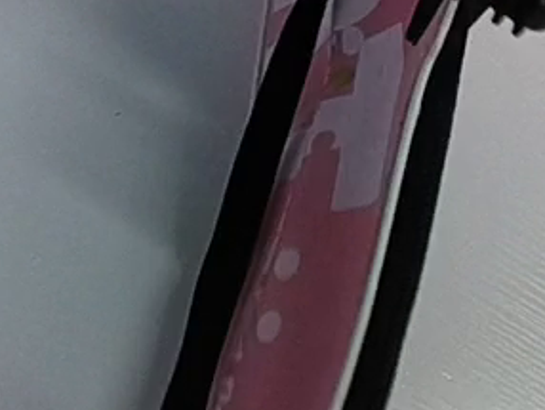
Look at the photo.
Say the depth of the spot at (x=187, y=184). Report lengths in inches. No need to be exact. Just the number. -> 13
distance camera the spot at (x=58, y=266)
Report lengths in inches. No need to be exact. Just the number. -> 12
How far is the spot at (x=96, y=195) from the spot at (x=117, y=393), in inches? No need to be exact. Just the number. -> 4
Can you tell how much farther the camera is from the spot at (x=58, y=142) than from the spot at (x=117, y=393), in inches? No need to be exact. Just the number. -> 2
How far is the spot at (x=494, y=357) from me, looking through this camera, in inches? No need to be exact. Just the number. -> 12
